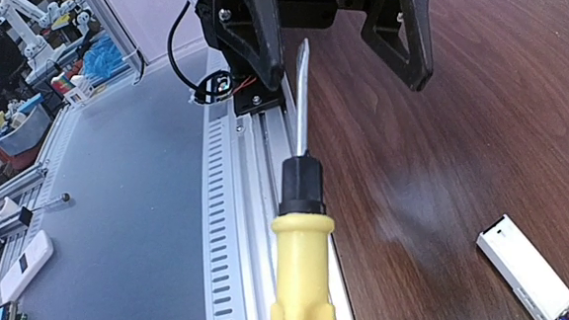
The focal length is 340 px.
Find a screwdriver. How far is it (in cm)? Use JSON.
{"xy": [302, 311], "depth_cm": 8.4}
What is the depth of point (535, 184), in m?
0.258
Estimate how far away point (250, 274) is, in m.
0.292
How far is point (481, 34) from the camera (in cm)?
40.8
